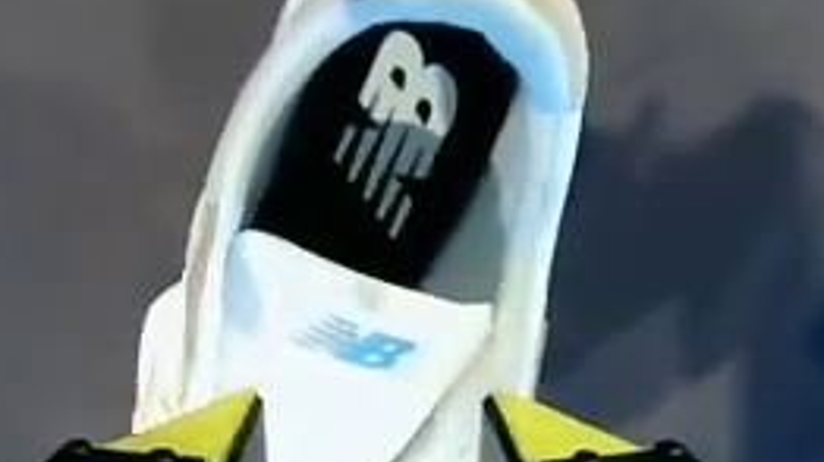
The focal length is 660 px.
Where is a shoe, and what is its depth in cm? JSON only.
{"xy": [372, 243], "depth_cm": 20.6}
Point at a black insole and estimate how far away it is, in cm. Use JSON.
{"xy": [378, 165], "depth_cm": 20.2}
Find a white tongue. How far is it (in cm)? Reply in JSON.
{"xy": [350, 353], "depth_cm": 15.4}
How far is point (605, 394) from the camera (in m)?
0.269
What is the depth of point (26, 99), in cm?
23.2
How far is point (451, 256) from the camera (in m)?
0.201
